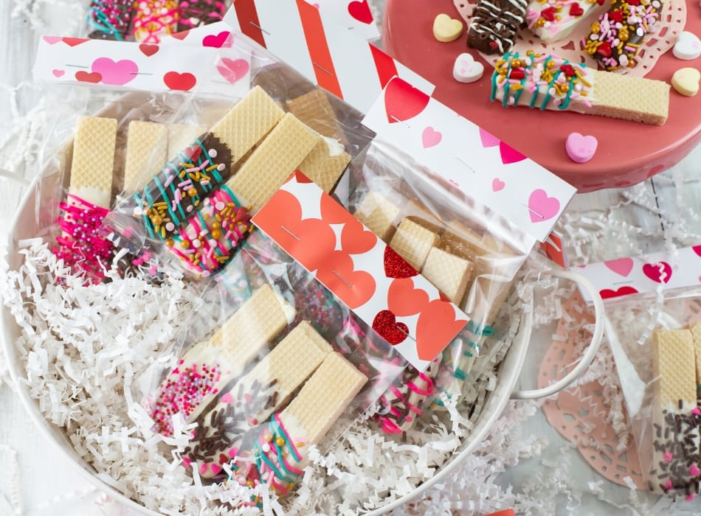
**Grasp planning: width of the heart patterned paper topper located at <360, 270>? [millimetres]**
Looks like 31 mm.

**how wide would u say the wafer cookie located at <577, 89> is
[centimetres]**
2.3 cm wide.

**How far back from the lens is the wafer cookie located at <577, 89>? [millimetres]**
Roughly 506 mm from the viewpoint.

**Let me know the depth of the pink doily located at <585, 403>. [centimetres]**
54.7 cm.

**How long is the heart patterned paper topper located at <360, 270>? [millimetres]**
101 mm end to end.

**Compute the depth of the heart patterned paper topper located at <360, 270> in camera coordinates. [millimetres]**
The depth is 456 mm.

